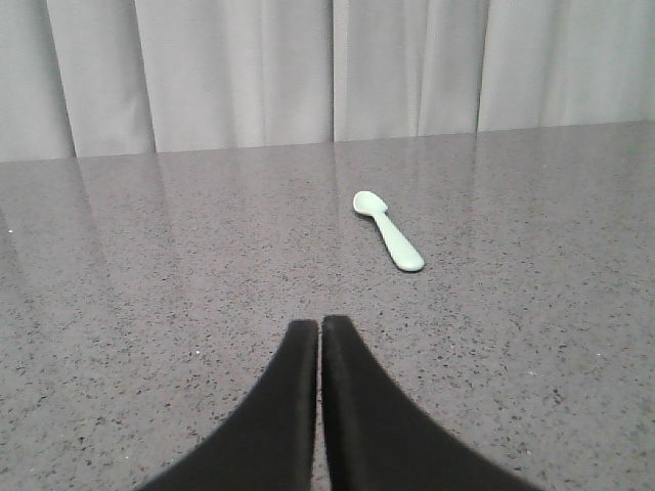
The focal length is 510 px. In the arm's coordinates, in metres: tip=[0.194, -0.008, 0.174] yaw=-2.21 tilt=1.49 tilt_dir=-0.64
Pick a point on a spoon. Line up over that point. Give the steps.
Spoon: pixel (389, 230)
Going straight down, the gripper lands: below the picture
Error right in the picture ≈ 0.070 m
Error up in the picture ≈ 0.305 m
Picture right, in the arm's axes = (cos(yaw), sin(yaw)) = (cos(-2.21), sin(-2.21)) = (-0.597, -0.803)
Picture up, in the arm's axes = (-sin(yaw), cos(yaw)) = (0.803, -0.597)
Move = error right × picture right + error up × picture up = 0.070 × (-0.597, -0.803) + 0.305 × (0.803, -0.597) = (0.203, -0.238) m
Target = tip + move = (0.194, -0.008) + (0.203, -0.238) = (0.397, -0.246) m
Length of the move = √(0.203² + (-0.238)²) = 0.313 m
Lined up already (within 0.02 m)? 0.313 ≥ 0.02, so no
